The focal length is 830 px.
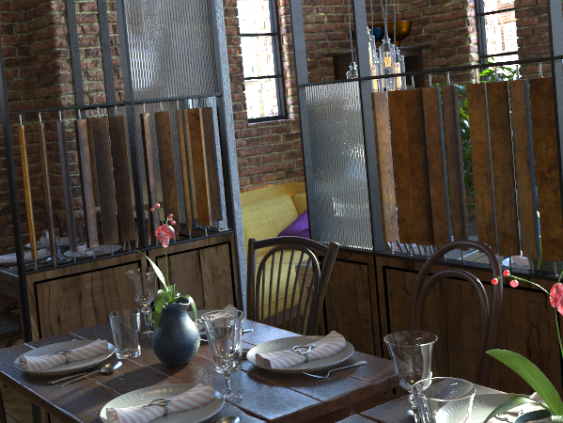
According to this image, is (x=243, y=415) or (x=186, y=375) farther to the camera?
(x=186, y=375)

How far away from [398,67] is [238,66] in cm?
164

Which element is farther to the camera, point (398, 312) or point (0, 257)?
point (0, 257)

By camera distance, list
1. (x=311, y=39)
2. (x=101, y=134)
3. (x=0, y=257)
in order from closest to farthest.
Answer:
(x=101, y=134), (x=0, y=257), (x=311, y=39)

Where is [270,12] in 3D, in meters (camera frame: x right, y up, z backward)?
(-0.08, 1.46, -6.00)

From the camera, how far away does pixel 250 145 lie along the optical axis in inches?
228

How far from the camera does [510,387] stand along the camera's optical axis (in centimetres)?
252

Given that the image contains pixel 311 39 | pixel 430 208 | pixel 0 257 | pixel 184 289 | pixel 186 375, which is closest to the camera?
pixel 186 375

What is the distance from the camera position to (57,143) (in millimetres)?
4624

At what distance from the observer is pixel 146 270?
2.48 meters

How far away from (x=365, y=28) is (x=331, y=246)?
0.74 m

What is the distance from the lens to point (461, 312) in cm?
262

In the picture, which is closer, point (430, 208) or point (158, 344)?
point (158, 344)

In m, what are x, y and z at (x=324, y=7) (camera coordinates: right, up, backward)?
(0.32, 1.53, -6.15)

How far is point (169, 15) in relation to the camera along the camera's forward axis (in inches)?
132

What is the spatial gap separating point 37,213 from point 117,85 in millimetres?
912

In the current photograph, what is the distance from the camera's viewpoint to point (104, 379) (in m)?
2.09

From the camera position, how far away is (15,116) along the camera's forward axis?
4.74m

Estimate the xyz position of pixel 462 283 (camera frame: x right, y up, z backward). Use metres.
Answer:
(0.55, -0.21, -2.59)

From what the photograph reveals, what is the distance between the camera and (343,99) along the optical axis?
114 inches

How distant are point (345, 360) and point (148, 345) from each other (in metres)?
0.59

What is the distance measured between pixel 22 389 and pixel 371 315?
1278 millimetres

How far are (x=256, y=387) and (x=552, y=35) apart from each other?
1.18m
